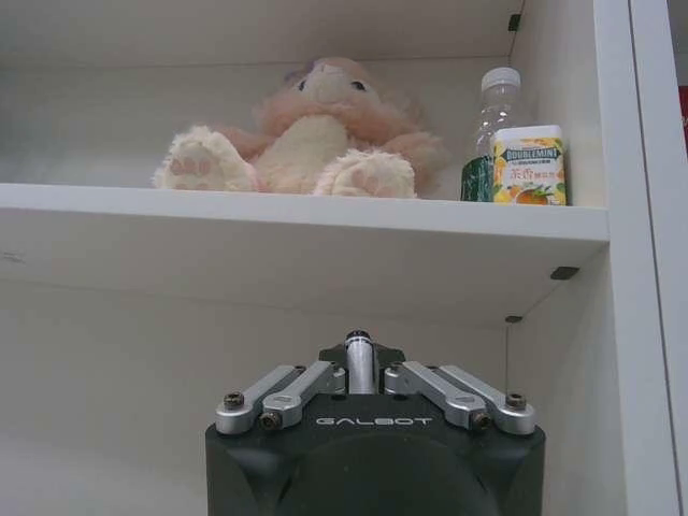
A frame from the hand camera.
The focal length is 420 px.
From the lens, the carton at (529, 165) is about 26.6 cm away.
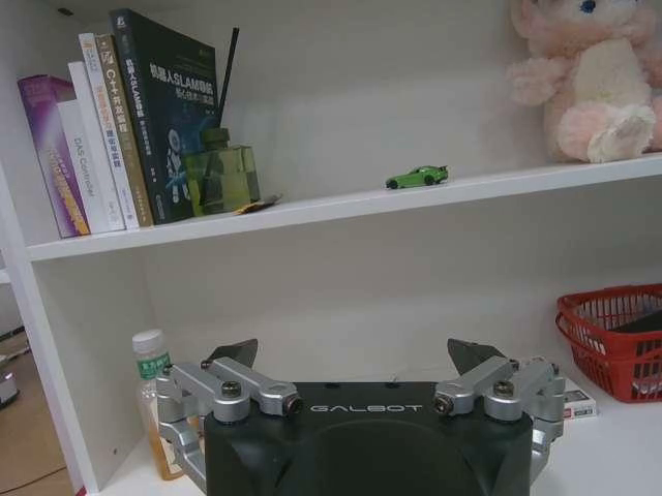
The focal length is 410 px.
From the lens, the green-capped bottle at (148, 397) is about 53.9 cm away.
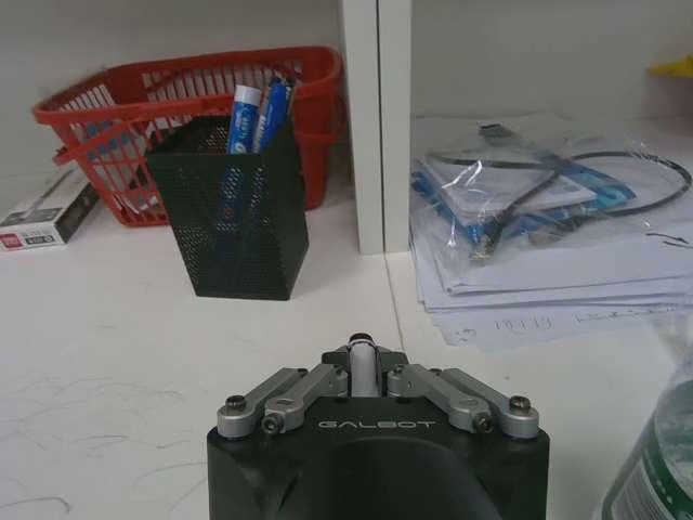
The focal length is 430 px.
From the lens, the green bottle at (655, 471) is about 11.7 cm away.
